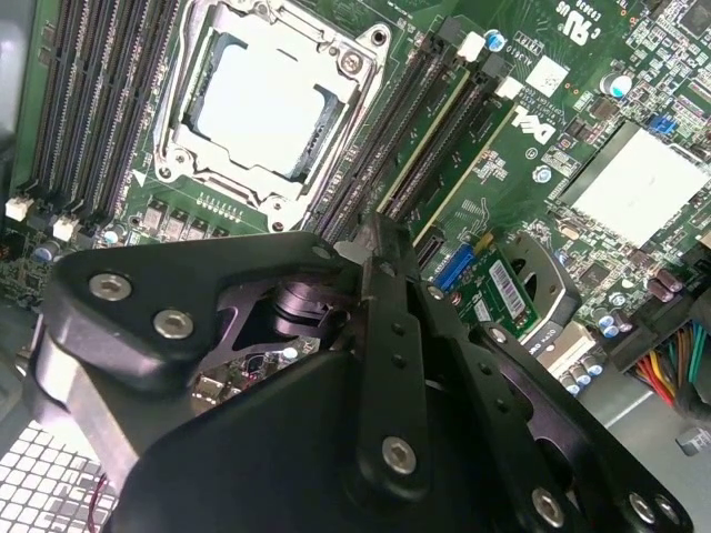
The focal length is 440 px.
how far away is the point at (x=678, y=179) from the camera in this shot
Report lengths in mm. A rough figure will do. Reply in plain English. About 188mm from the camera.
depth check: the point at (x=128, y=412) vs the point at (x=361, y=47), which is farther
Reply in plain English. The point at (x=361, y=47) sits farther back.
In this photo, does the point at (x=370, y=453) lie less than 30mm from the point the shot was taken from? (yes/no) no
Range to the point at (x=224, y=24), in mm? A rough figure will do. Reply in plain English. It's roughly 162mm from the lens.
How much distance separates the camera from the point at (x=452, y=232), in mm? A rough figure will do. Reply in plain English. It's 214mm away.
